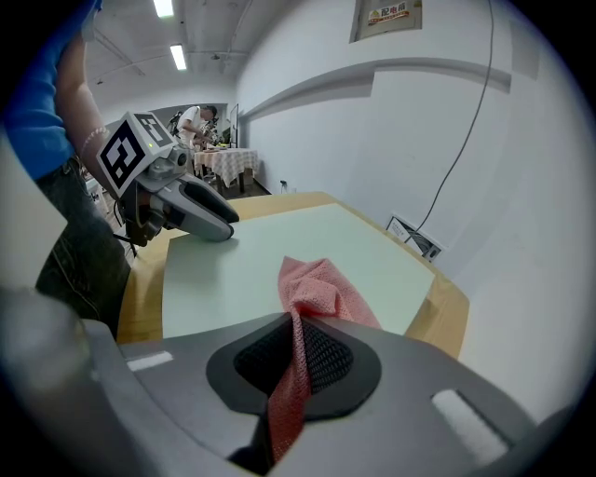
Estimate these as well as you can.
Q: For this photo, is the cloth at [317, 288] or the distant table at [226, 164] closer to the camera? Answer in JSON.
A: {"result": "cloth"}
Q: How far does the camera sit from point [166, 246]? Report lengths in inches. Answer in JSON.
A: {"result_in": 8.6}
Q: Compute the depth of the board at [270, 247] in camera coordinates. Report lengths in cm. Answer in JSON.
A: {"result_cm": 17.3}
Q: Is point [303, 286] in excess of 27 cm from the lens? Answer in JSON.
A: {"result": false}
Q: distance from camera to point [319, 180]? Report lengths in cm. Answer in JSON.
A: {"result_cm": 112.0}
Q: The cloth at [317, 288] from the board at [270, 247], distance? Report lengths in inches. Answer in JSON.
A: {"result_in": 3.3}
